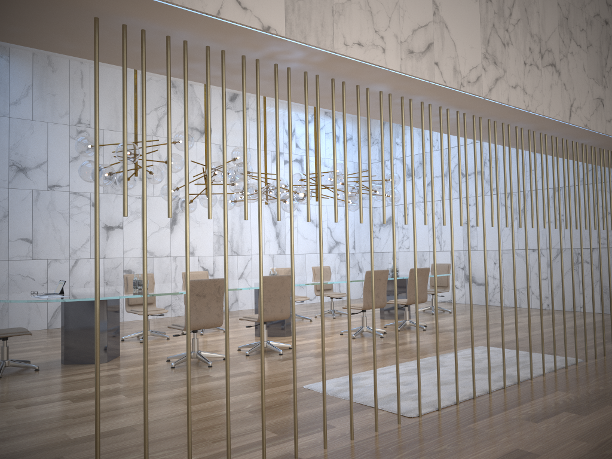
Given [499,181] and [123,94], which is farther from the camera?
[499,181]

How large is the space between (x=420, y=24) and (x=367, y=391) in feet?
10.1

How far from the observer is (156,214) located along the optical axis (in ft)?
35.8

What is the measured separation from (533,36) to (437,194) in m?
8.39

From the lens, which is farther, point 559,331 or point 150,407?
point 559,331

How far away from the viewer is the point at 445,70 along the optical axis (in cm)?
399

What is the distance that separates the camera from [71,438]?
3.71 meters

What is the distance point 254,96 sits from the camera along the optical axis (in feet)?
41.1

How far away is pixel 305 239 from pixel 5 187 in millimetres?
6727

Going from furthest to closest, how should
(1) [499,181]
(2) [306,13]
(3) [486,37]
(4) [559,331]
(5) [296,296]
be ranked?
1. (1) [499,181]
2. (5) [296,296]
3. (4) [559,331]
4. (3) [486,37]
5. (2) [306,13]

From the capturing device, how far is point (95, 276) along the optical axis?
256 cm

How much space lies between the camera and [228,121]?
1211 centimetres

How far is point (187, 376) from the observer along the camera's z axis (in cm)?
284

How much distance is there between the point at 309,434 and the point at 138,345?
14.9 feet

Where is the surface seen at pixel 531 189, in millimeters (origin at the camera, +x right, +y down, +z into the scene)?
(2239, -394, 5260)

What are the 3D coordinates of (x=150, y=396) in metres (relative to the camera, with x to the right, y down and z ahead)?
(-1.41, 1.51, 4.79)

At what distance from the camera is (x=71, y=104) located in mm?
9946

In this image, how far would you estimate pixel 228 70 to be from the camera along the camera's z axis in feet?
11.7

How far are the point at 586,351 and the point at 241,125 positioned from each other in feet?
28.8

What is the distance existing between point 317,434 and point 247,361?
267 cm

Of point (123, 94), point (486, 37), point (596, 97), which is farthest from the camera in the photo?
point (596, 97)

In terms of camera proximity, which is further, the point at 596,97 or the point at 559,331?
the point at 559,331

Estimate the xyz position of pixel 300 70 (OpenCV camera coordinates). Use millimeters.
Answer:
(-34, -1075, 3592)
